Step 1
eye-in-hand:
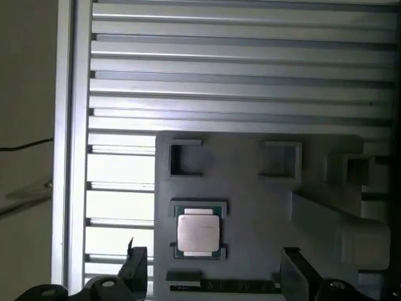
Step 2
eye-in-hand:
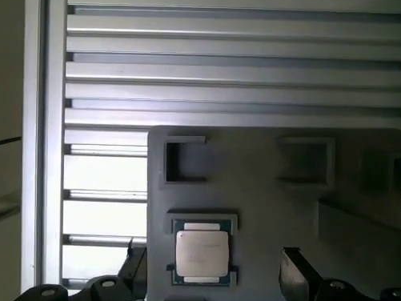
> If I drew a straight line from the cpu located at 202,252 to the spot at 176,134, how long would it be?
Approx. 0.099 meters
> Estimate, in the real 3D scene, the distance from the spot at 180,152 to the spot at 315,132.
Approx. 0.115 meters
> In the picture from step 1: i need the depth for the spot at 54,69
Approx. 1.151 meters
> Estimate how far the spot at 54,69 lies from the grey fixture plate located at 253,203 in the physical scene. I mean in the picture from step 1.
Approx. 1.073 meters
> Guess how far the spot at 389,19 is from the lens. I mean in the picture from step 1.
Approx. 0.339 meters
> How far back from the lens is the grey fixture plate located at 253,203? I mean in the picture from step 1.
Approx. 0.333 meters
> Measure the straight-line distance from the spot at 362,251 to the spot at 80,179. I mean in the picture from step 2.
Approx. 0.222 meters
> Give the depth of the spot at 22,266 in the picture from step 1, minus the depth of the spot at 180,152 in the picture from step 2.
0.895 meters
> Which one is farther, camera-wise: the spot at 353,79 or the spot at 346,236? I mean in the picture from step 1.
The spot at 353,79
